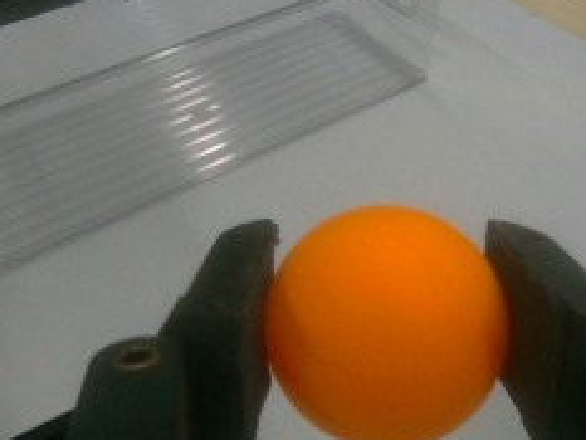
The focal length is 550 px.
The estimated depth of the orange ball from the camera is 75mm.
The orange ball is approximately 36mm in width.
